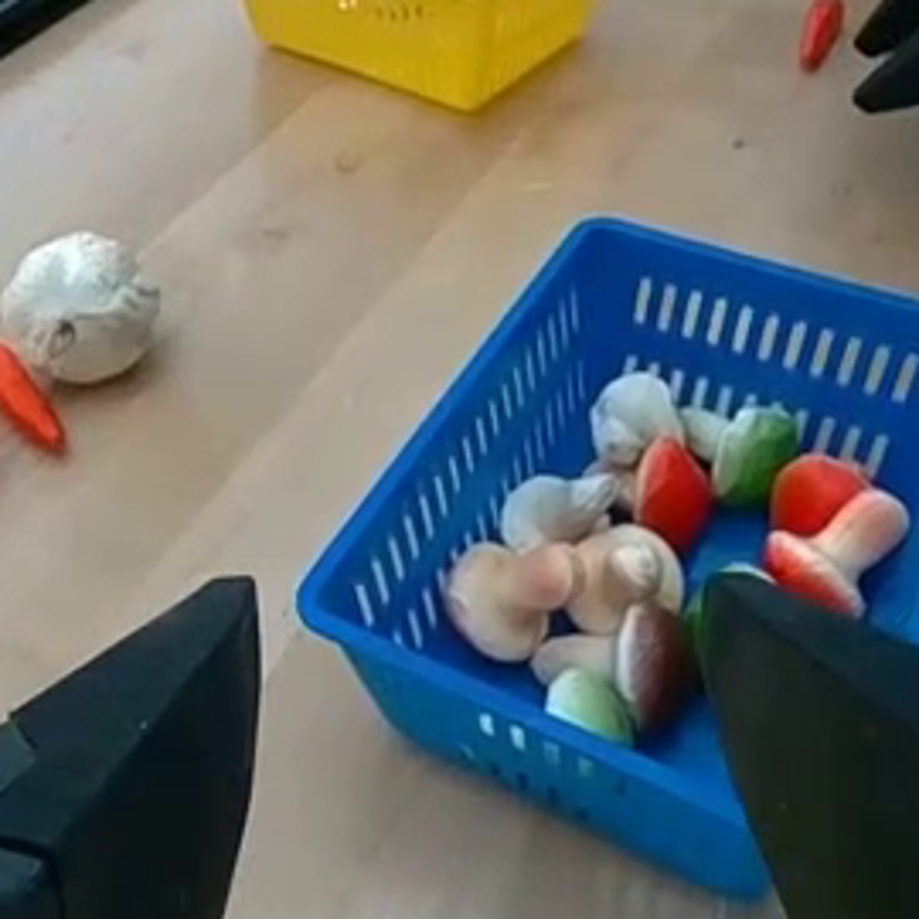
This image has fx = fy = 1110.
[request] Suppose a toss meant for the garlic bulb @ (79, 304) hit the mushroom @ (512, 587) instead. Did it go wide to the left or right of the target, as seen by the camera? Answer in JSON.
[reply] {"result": "right"}
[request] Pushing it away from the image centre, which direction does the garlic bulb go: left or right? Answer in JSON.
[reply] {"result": "left"}
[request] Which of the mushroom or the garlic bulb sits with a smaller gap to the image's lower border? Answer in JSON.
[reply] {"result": "the mushroom"}
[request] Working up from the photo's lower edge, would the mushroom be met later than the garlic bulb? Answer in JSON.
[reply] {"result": "no"}
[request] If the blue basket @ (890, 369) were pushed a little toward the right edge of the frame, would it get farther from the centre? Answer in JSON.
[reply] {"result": "yes"}
